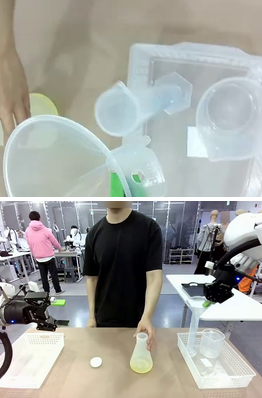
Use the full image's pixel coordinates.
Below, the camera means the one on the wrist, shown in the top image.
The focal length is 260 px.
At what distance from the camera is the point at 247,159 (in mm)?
374

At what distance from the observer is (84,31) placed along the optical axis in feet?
1.46

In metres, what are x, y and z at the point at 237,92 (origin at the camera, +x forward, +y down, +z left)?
(0.377, -0.011, -0.167)

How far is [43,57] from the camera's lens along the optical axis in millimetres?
475

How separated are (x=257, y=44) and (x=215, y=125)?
14.7 centimetres

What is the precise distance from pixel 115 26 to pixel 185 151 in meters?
0.24

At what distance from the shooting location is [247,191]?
0.37m

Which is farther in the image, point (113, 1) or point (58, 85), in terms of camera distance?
point (58, 85)

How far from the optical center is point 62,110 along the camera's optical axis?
47.2 cm

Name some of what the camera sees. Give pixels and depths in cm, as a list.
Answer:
- funnel [56,167]: 17.8 cm

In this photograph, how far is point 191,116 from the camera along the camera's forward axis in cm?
40.2

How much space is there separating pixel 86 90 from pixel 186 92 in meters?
0.18

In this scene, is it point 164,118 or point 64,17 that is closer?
point 164,118

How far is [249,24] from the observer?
1.192ft

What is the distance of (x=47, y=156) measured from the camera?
0.17 meters

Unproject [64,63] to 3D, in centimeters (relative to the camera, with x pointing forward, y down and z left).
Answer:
(46.2, -6.7, 12.2)

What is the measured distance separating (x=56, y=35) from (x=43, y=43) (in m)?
0.03

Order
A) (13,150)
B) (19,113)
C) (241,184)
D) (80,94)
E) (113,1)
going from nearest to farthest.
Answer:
1. (13,150)
2. (19,113)
3. (241,184)
4. (113,1)
5. (80,94)
